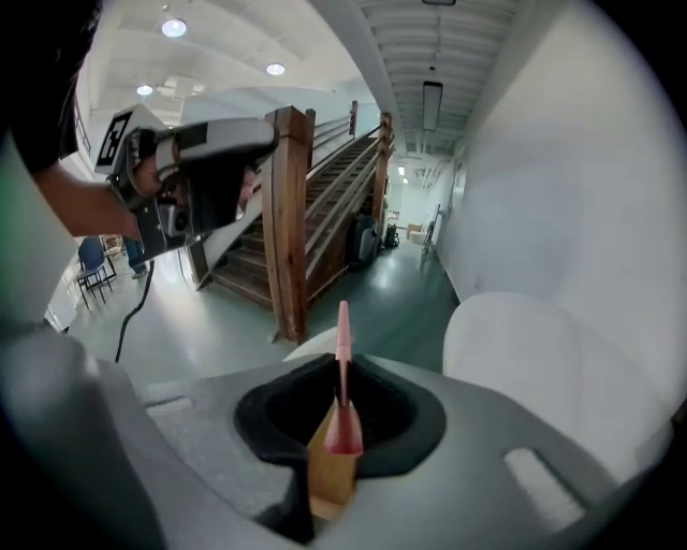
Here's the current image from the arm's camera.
The segment joining the spot at (x=376, y=261) and the wooden staircase at (x=289, y=214) has a length of 2.27 metres.
The real-world distance between the spot at (x=290, y=159) and the spot at (x=192, y=283) is approximately 1.99 metres.
From the viewpoint of this photo, the wooden staircase at (x=289, y=214) is 0.71 metres away.
